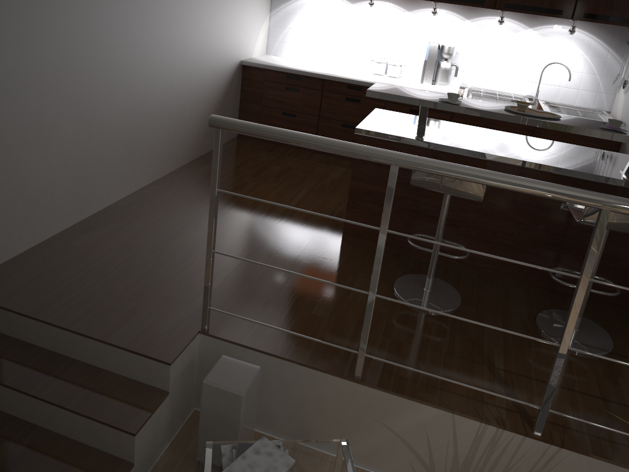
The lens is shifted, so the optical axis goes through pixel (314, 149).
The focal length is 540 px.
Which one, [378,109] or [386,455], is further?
[378,109]

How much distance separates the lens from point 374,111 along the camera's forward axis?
3.89m

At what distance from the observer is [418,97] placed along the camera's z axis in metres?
3.11

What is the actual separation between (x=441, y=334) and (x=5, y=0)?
2.71 meters

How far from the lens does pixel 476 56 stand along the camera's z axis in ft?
17.4

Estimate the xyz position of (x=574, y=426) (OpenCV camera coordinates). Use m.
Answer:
(1.09, 1.16, 2.25)

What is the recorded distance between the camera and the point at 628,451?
7.08ft

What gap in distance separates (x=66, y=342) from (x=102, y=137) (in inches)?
55.7

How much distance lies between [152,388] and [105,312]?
17.8 inches

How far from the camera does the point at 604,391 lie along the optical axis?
2.49 m

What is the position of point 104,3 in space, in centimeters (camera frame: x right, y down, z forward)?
(-127, -88, 325)

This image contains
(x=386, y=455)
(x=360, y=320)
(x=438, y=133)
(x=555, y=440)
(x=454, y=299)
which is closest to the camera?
(x=555, y=440)

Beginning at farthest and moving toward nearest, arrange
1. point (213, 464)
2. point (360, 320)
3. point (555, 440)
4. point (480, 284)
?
point (480, 284), point (360, 320), point (555, 440), point (213, 464)

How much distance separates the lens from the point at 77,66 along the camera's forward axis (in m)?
3.13

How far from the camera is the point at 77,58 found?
312cm

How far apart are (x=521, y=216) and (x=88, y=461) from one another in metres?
2.55

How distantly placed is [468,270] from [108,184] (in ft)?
8.04

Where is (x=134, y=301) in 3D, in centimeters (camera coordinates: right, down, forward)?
(-90, 76, 270)

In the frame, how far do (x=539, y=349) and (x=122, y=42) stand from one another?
3033mm

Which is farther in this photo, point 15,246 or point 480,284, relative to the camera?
point 480,284

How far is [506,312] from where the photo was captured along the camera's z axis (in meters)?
3.02

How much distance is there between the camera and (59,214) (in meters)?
3.24

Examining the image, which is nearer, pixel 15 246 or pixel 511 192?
pixel 15 246
